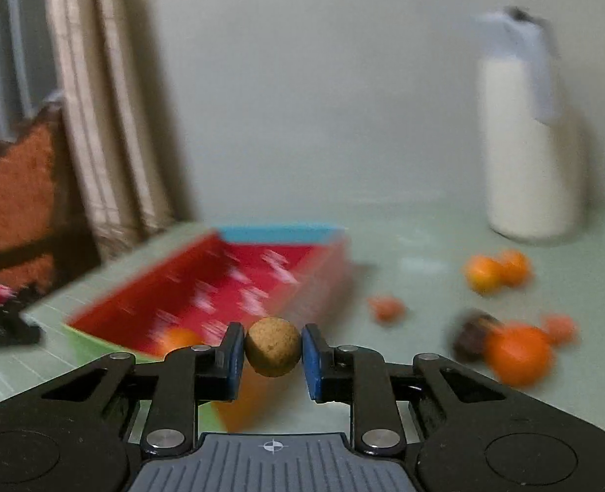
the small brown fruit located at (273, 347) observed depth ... 4.5 inches
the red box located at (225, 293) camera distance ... 15.8 inches
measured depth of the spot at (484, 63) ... 14.0 inches
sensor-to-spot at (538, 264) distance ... 12.9 inches
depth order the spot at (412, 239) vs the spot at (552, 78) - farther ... The spot at (412, 239)
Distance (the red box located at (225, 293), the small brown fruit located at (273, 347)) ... 11.7 inches
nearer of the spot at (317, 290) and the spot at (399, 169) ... The spot at (317, 290)
